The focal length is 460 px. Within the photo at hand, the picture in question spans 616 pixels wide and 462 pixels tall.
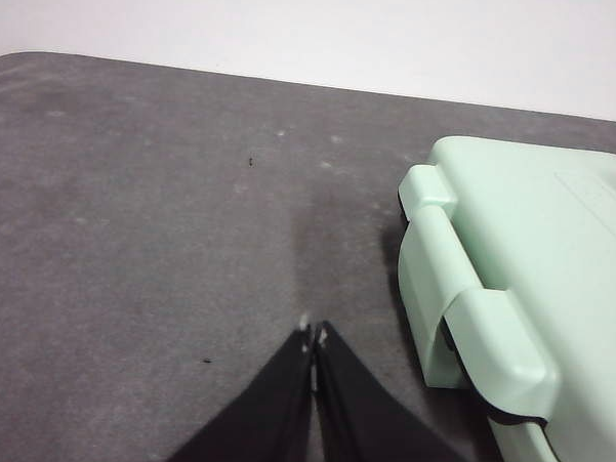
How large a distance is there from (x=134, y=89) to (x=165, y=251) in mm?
332

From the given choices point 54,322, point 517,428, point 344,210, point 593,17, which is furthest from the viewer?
point 593,17

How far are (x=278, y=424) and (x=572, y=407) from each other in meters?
0.134

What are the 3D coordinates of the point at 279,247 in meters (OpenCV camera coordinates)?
(-0.021, 0.012, 0.344)

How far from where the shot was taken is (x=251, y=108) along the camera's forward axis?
1.883 feet

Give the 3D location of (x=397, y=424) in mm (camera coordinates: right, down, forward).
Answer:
(14, 31, 75)

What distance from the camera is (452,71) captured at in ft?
2.251

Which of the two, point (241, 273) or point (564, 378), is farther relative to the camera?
point (241, 273)

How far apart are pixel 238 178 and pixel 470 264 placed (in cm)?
24.7

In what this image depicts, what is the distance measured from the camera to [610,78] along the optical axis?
0.700 m

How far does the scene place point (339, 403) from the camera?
0.082 meters

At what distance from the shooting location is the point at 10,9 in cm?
61.3

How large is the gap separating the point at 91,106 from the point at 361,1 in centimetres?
36.9

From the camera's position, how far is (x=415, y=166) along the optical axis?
311 mm

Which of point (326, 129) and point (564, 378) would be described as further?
point (326, 129)

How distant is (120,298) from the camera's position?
282mm

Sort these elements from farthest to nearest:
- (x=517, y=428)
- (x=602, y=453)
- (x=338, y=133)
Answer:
(x=338, y=133)
(x=517, y=428)
(x=602, y=453)

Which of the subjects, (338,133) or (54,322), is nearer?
(54,322)

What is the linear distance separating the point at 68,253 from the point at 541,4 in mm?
663

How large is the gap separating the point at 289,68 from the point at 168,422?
560 millimetres

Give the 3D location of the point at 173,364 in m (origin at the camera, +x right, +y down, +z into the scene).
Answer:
(-0.071, 0.070, 0.248)

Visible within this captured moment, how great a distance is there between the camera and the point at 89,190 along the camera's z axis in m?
0.374

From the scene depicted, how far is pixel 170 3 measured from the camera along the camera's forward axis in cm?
61.7
